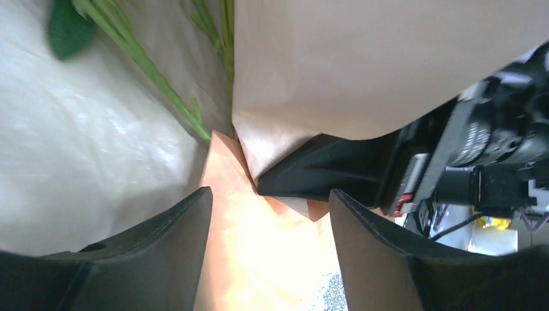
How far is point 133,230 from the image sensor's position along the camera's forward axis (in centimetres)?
8.9

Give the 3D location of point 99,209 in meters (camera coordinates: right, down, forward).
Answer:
(-0.082, 0.024, 0.128)

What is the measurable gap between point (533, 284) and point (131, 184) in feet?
0.48

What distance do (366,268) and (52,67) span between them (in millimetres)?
147

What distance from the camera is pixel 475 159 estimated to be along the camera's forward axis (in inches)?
6.74

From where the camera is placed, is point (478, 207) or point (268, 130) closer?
point (268, 130)

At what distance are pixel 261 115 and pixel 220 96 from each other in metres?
0.04

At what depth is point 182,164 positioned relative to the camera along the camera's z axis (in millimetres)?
158

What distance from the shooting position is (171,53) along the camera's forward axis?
15.3cm

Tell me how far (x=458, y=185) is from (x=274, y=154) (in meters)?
0.42

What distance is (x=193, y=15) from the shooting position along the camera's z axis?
0.16 m

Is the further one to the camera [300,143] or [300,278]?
[300,278]

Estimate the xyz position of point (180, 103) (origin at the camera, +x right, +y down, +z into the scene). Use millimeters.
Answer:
(-52, -30, 151)

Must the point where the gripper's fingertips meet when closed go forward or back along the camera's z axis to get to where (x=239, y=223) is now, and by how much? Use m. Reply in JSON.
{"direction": "forward", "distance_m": 0.035}

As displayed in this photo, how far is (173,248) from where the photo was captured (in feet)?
0.30

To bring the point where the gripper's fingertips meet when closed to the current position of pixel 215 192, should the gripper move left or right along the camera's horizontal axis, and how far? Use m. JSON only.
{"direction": "left", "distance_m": 0.035}

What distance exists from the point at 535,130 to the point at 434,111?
0.07 m

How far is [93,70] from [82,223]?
7.0cm

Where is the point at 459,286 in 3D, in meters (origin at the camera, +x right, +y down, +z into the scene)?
(0.033, 0.023, 0.049)

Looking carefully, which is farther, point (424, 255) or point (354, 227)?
point (354, 227)

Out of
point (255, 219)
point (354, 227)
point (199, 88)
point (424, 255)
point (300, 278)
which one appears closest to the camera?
point (424, 255)

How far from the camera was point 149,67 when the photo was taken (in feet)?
0.45

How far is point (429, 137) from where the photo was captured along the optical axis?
0.506 ft

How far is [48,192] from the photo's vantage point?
0.12 meters

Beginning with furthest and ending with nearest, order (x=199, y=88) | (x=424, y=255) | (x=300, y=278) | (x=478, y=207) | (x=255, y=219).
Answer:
1. (x=478, y=207)
2. (x=300, y=278)
3. (x=255, y=219)
4. (x=199, y=88)
5. (x=424, y=255)

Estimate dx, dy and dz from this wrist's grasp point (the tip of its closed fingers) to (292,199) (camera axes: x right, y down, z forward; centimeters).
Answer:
(1.4, 1.0, 4.4)

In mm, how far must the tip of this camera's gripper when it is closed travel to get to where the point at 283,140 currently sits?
40
